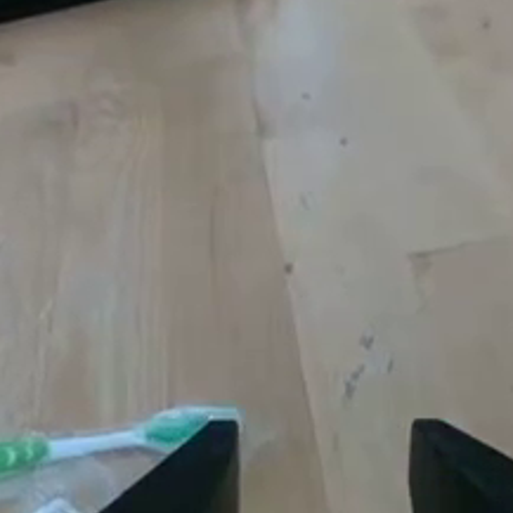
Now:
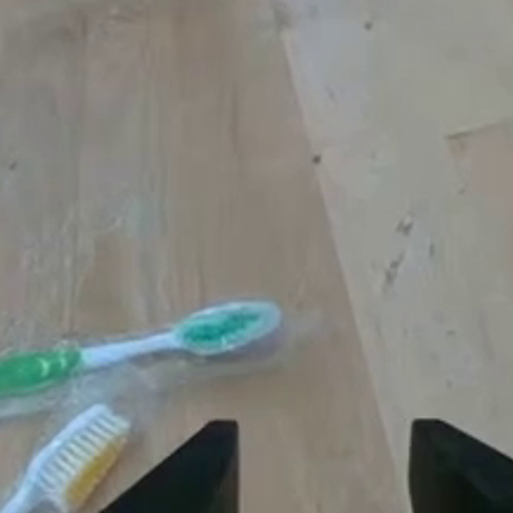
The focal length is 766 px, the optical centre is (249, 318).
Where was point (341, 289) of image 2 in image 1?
[303, 398]
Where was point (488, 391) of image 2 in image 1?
hidden
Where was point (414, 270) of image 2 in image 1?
[373, 384]
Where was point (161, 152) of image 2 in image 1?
[141, 249]
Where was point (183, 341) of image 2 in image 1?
[146, 440]
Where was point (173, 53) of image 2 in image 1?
[159, 152]
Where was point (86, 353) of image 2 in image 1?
[52, 445]
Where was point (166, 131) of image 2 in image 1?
[147, 228]
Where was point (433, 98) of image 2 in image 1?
[401, 216]
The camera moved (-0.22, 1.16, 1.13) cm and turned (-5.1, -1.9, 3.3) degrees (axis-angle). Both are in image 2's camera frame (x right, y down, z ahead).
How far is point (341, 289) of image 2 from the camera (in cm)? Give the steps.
Match in image 1: (303, 398)
Lens distortion: small
With the camera's turn undone = (303, 398) rotated by (5.1, 1.9, -3.3) degrees = (331, 326)
Shift in y = 326 − 289 = 37 px
Pixels from centre = 326 − 318 = 8 px
Depth = (focal length × move down − pixels from centre × move ahead) / shift = (766 × 1.16 − 8 × 1.13) / 37 = (888.56 − 9.04) / 37 = 879.52 / 37 = 23.8 cm
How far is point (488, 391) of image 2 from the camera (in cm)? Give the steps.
Match in image 1: hidden, so can't triangulate
Estimated depth ≈ 20.6 cm
